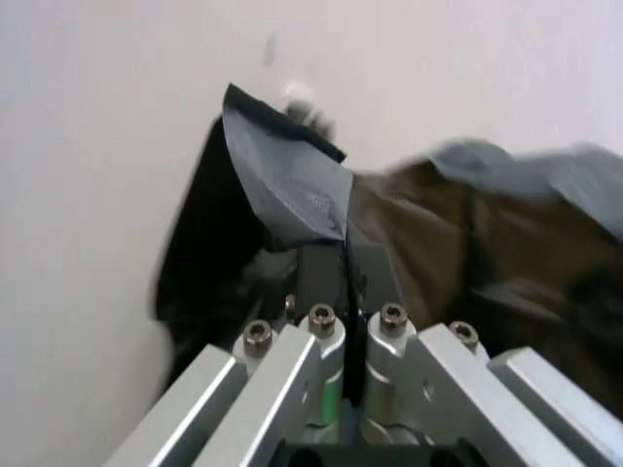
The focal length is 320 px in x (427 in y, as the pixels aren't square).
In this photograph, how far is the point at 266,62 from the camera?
421 mm

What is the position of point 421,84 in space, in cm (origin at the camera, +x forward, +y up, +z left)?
(57.8, 20.9, -20.7)

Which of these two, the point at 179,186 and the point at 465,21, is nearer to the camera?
the point at 179,186

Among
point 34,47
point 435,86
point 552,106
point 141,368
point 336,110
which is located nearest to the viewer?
point 34,47

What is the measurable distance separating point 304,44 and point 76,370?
420 millimetres

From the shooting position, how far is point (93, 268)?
352 millimetres

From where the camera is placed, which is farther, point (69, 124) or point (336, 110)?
point (336, 110)

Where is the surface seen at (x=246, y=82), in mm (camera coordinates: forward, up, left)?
(411, 150, 82)

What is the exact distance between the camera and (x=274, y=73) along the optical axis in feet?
1.41

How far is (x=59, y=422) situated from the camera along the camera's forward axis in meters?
0.36

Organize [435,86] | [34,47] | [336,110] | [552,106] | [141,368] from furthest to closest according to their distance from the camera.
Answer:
[552,106], [435,86], [336,110], [141,368], [34,47]

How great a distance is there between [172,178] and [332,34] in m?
0.28

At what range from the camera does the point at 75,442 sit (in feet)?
1.21

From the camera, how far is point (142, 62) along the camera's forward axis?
1.141 feet

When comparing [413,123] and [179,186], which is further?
[413,123]

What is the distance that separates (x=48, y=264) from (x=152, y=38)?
0.21 m

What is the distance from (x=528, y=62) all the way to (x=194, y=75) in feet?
2.56

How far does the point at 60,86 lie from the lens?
1.032 feet

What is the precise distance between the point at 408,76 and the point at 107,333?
54.3 cm

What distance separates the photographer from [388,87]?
538 mm

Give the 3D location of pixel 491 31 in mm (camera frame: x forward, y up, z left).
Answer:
(661, 323, -384)

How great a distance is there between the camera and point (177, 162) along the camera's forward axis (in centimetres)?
38.1
